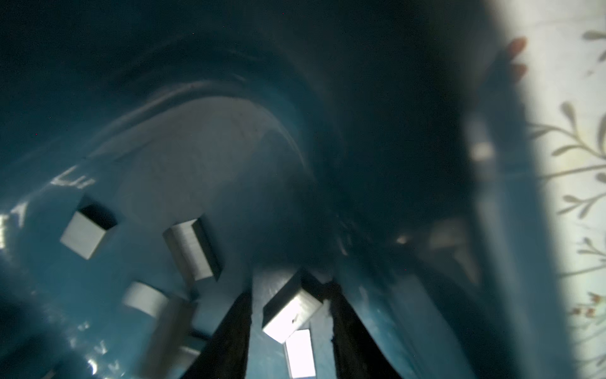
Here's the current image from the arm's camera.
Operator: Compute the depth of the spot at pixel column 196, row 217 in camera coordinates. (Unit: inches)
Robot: about 3.5 inches
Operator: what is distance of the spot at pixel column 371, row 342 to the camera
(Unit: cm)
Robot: about 6.6 centimeters
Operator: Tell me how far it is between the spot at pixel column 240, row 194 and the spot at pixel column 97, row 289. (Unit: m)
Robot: about 0.081 meters
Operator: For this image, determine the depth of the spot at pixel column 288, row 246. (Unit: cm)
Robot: about 9.0 centimeters
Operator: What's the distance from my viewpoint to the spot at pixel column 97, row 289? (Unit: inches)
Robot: about 3.8 inches
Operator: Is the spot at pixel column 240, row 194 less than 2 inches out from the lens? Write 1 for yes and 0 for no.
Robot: 0
